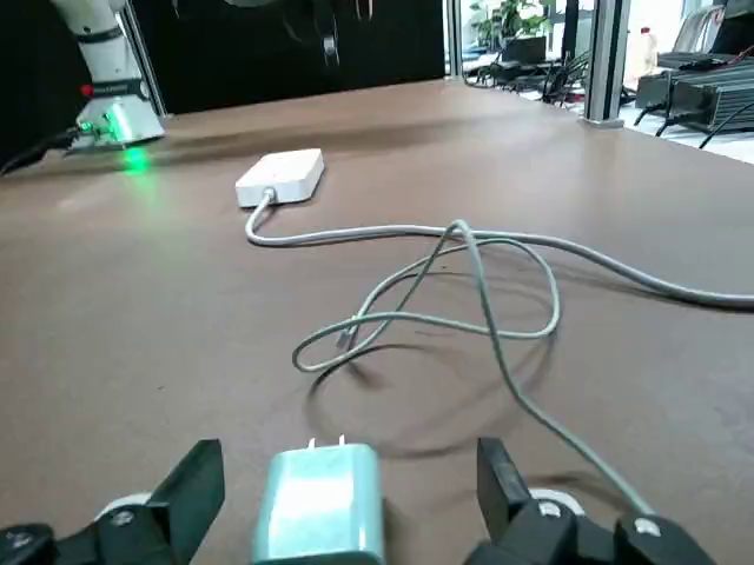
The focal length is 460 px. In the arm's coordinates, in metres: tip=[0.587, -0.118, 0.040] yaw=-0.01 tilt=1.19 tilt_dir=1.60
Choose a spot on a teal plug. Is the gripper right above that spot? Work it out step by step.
Teal plug: at (321, 500)
Spot straight below the gripper: (358, 470)
Error right in the image ≈ -0.013 m
Error up in the image ≈ -0.011 m
Image right, in the arm's axes = (cos(yaw), sin(yaw)) = (cos(-0.01), sin(-0.01)) = (1.000, -0.010)
Image up, in the arm's axes = (-sin(yaw), cos(yaw)) = (0.010, 1.000)
Move = error right × image right + error up × image up = -0.013 × (1.000, -0.010) + (-0.011) × (0.010, 1.000) = (-0.013, -0.011) m
Target = tip + move = (0.587, -0.118) + (-0.013, -0.011) = (0.574, -0.129) m
Length of the move = √((-0.013)² + (-0.011)²) = 0.017 m
Lined up (within 0.02 m)? 0.017 < 0.02, so yes
